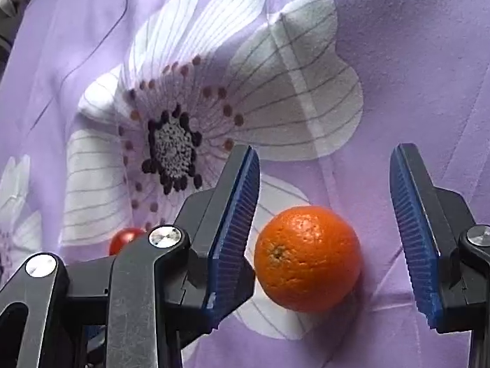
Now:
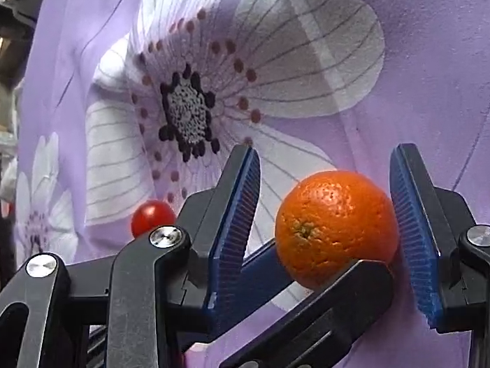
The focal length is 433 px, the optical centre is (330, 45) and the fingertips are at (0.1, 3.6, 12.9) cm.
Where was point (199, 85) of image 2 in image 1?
[188, 124]
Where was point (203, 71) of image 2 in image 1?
[193, 112]
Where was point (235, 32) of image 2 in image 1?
[228, 80]
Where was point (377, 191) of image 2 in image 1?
[342, 223]
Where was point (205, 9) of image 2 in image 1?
[201, 56]
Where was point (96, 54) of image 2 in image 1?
[79, 84]
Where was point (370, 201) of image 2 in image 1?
[334, 231]
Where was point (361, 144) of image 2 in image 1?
[335, 186]
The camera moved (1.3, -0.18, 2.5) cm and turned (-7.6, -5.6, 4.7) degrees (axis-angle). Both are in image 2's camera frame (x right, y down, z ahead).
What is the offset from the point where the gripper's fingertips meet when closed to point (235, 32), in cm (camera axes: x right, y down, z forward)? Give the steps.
In image 1: (228, 80)
Lens distortion: small
With the camera's turn undone = (228, 80) rotated by (7.6, 5.6, -4.7) degrees = (273, 29)
Shift in x = 273 − 235 = 38 px
Pixels from centre = 273 − 330 = -57 px
Depth = (focal length × move right − pixels from centre × move ahead) / shift = (433 × 1.3 − (-57) × 2.5) / 38 = (562.9 − (-142.5)) / 38 = 705.4 / 38 = 18.6 cm
Right of the camera = (x − centre x) × depth / focal length = (235 − 330) × 18.6 / 433 = -4.1 cm
Down from the camera = (y − centre y) × depth / focal length = (32 − 45) × 18.6 / 433 = -0.6 cm
Offset = (right, down, depth) − fingertips = (-4.1, -0.6, 18.6) − (0.1, 3.6, 12.9) = (-4.2, -4.2, 5.7) cm
Between the fingers? no
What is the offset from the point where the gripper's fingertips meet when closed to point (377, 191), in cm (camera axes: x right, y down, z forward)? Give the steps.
In image 1: (342, 223)
Lens distortion: too large to triangulate
Depth by eye ≈ 13.0 cm
Right of the camera ≈ 1.5 cm
Down from the camera ≈ 4.6 cm
Offset = (right, down, depth) − fingertips = (1.5, 4.6, 13.0) − (0.1, 3.6, 12.9) = (1.4, 1.0, 0.1) cm
Between the fingers? yes
